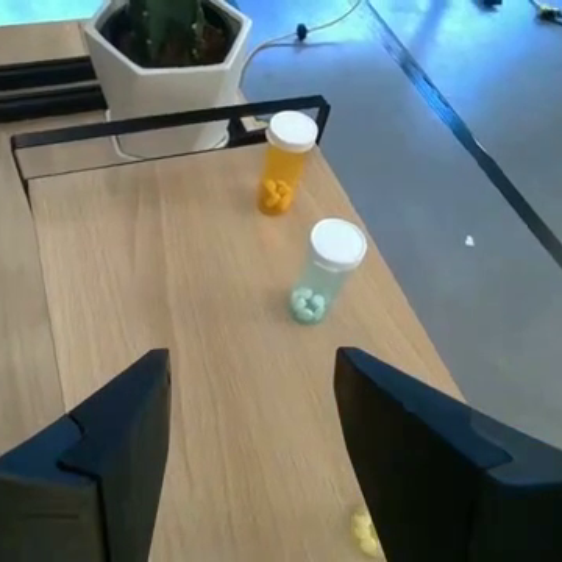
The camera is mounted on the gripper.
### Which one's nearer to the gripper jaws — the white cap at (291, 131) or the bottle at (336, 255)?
The bottle.

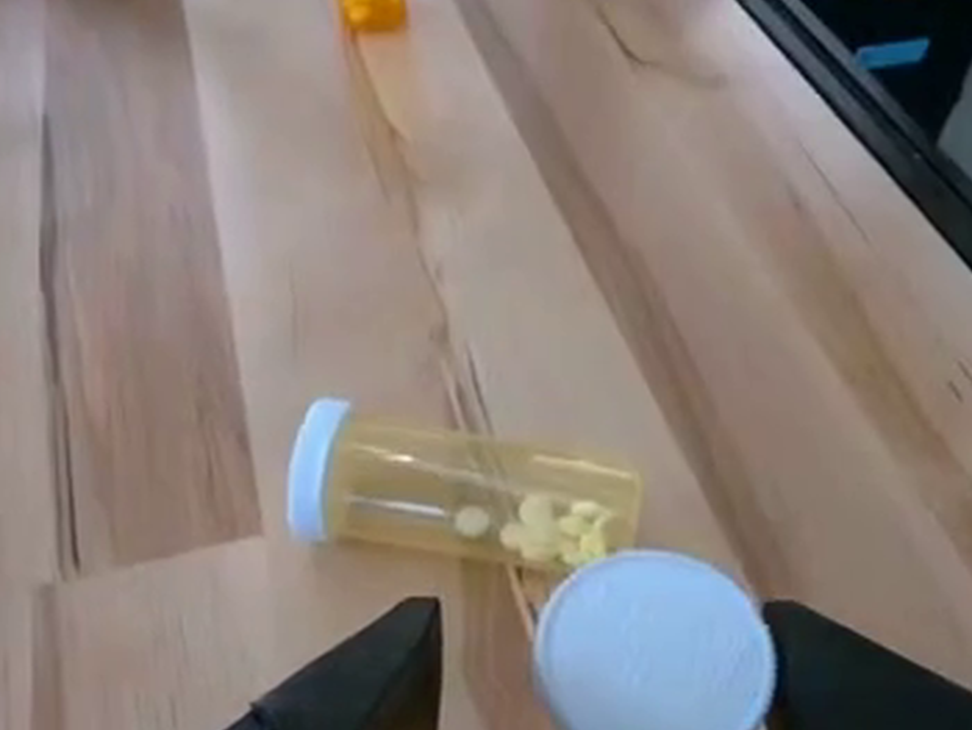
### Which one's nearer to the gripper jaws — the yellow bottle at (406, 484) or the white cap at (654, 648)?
The white cap.

